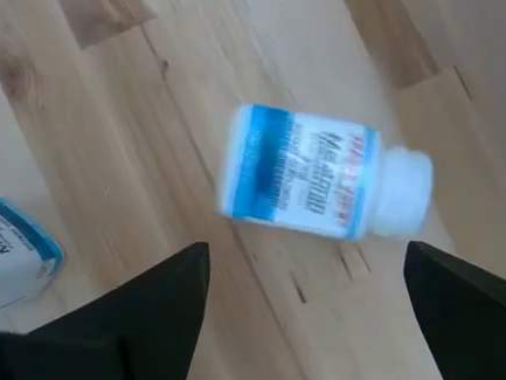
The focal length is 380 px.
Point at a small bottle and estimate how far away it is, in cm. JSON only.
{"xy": [312, 180], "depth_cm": 15.3}
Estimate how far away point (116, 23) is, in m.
0.191
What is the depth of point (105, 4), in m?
0.191
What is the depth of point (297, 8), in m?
0.193
